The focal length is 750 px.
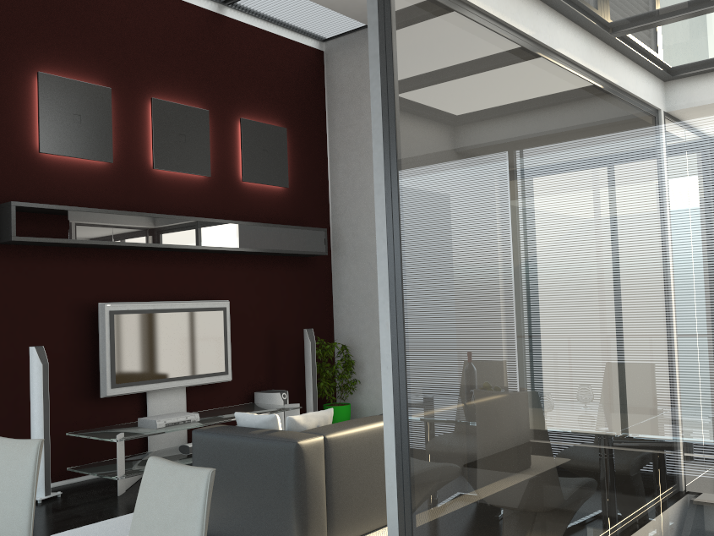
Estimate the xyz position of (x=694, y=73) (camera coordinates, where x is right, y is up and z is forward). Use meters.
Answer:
(0.94, 0.54, 2.07)

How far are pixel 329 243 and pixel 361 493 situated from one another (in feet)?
16.0

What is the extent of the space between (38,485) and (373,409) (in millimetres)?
3861

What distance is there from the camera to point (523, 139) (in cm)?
241

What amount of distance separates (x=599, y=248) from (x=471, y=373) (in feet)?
1.98

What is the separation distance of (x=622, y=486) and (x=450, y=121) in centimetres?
130

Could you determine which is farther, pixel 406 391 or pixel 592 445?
pixel 406 391

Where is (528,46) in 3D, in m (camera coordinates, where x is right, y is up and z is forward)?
(0.55, 0.71, 2.40)

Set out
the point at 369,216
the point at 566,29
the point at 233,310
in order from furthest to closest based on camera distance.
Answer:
the point at 369,216
the point at 233,310
the point at 566,29

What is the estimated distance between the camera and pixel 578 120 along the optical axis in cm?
229

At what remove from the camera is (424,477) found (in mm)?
2627

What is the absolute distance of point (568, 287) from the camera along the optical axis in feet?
7.55

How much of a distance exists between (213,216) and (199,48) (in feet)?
5.63

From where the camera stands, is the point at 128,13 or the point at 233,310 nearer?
the point at 128,13

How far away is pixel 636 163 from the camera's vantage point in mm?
2173

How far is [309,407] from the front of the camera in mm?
7933

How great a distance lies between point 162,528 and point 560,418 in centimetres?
121

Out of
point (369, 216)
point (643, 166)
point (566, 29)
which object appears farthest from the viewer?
point (369, 216)

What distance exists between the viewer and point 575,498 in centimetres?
227

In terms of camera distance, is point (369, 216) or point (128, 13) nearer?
point (128, 13)

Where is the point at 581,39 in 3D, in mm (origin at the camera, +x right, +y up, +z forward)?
(686, 698, 2287)

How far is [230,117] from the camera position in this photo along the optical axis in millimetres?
7913

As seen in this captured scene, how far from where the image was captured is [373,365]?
28.1 feet
